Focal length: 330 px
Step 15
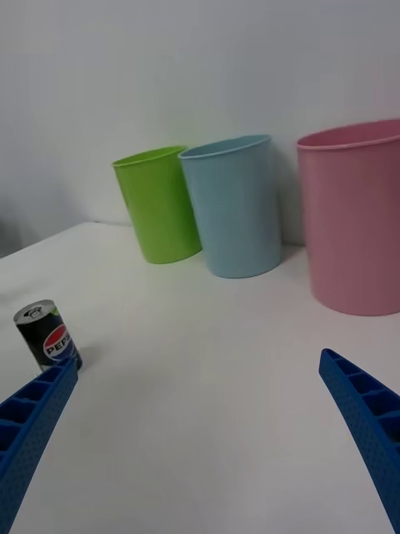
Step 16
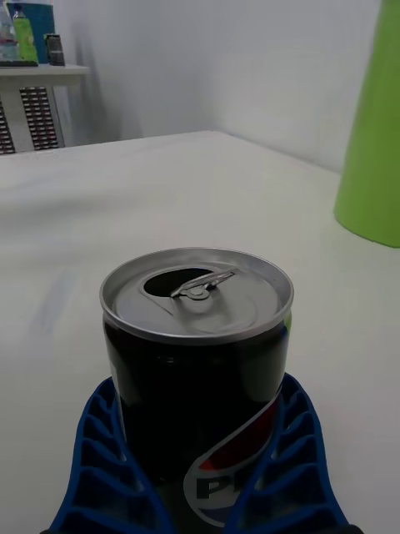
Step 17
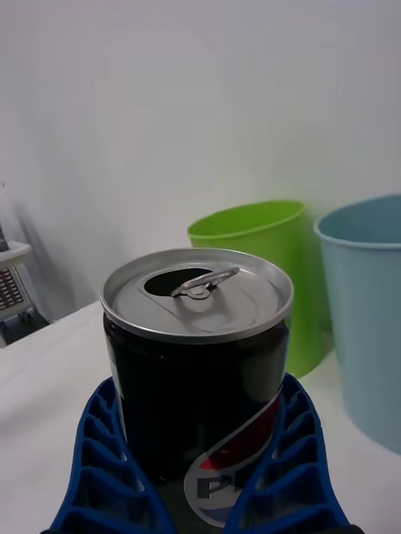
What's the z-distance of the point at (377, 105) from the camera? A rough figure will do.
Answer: 0.36 metres
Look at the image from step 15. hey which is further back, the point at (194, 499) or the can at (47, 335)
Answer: the can at (47, 335)
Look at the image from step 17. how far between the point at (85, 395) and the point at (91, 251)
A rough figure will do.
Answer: 0.81 metres
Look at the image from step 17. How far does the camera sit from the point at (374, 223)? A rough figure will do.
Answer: 0.37 metres
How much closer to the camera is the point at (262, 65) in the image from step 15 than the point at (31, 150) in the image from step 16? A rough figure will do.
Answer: 0.76 metres
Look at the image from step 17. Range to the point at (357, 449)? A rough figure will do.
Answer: 0.33 metres
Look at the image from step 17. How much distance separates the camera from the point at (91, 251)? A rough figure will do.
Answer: 1.26 metres
